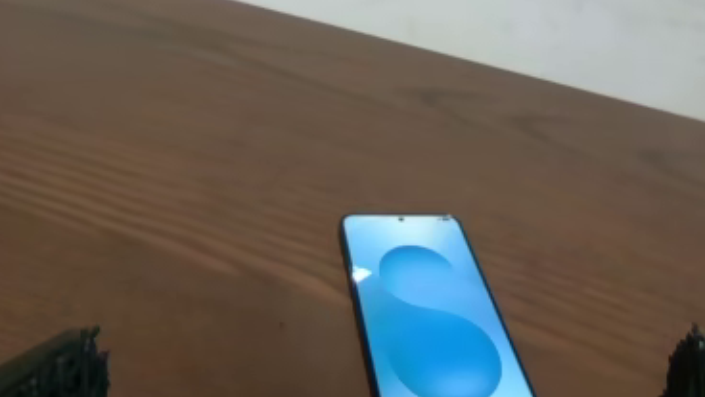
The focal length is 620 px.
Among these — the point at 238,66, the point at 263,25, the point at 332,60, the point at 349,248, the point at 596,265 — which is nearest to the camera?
the point at 349,248

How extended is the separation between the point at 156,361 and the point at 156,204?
0.108 m

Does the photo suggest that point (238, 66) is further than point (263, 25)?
No

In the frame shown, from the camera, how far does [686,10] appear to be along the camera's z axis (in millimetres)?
530

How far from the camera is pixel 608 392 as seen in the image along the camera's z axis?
1.010 feet

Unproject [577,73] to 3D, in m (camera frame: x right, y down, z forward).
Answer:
(0.220, -0.121, 0.587)

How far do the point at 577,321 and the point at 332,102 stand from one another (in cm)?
24.8

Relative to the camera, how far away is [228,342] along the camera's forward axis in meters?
0.298

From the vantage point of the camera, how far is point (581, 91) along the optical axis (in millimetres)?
589

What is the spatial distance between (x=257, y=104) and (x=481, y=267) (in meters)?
0.211

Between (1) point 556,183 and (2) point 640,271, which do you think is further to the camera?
(1) point 556,183

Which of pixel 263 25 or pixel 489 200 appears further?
pixel 263 25

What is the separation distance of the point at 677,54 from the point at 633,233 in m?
0.239

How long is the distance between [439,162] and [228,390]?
0.231m

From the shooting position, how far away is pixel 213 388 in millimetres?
278

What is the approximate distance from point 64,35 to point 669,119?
54.2cm

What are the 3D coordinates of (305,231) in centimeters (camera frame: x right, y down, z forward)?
(-2.7, 1.8, 36.6)

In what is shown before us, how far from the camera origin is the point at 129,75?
471 millimetres

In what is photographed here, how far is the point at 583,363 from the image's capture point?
320mm

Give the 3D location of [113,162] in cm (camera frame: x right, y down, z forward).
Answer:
(-14.5, -2.3, 38.7)

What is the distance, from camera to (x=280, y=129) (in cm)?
44.7

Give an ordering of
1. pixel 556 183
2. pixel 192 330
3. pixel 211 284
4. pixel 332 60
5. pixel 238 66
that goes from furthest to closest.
pixel 332 60 → pixel 238 66 → pixel 556 183 → pixel 211 284 → pixel 192 330

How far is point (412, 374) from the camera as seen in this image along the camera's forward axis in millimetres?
290
